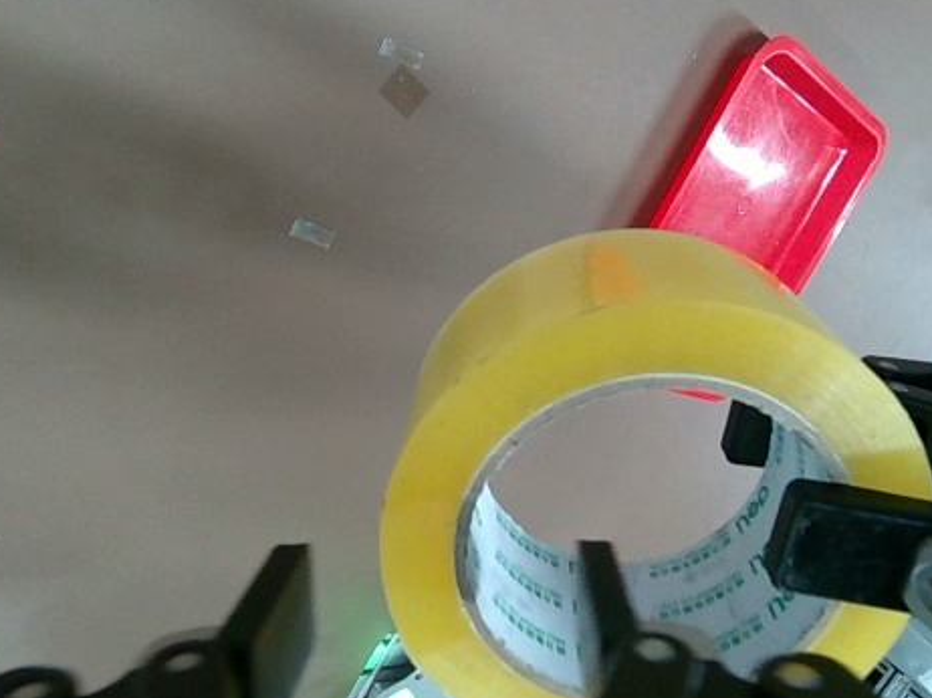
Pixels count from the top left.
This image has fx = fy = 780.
How far in front of the end effector tip, along its axis, is the tape @ (x=602, y=315) (metres)? Leave out the unit.
0.014
What horizontal-and-vertical displacement aligns the gripper with the tape @ (x=602, y=315) (metres)?
right: 0.034 and up: 0.054
